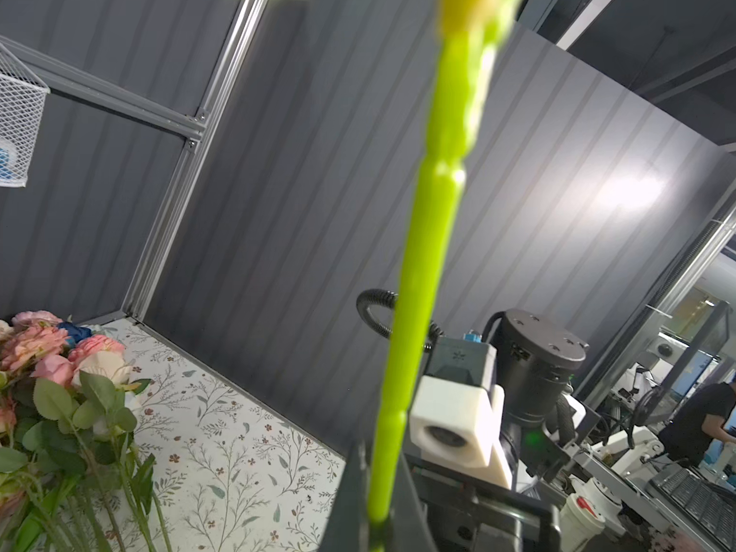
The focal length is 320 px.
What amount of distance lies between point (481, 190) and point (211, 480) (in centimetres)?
72.2

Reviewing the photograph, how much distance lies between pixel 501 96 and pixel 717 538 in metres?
0.756

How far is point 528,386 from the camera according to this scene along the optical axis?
217 millimetres

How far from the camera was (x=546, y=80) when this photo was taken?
0.622m

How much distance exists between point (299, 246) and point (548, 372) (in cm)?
62.1

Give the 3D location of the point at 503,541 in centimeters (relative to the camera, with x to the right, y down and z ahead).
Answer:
(6.6, 12.0, 15.6)

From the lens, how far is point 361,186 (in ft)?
2.330

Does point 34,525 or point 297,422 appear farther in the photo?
point 297,422

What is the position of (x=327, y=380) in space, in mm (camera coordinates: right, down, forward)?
(-100, 242, 800)

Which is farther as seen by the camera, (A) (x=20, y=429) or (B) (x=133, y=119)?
(B) (x=133, y=119)

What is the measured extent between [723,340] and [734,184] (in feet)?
0.919

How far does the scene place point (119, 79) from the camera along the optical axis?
20.79 inches

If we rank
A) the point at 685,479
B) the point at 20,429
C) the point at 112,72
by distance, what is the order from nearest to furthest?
the point at 20,429
the point at 112,72
the point at 685,479

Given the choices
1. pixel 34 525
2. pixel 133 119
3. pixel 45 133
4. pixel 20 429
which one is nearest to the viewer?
pixel 34 525

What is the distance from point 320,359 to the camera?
79.4cm

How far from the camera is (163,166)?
0.709m

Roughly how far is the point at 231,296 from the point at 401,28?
2.206ft

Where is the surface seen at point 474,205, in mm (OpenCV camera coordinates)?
(225, -140, 681)

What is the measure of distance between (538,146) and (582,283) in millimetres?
285

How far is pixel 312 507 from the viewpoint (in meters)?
0.622

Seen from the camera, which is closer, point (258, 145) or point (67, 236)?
point (67, 236)

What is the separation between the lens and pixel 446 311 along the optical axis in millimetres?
728

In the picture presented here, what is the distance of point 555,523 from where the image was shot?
0.533ft
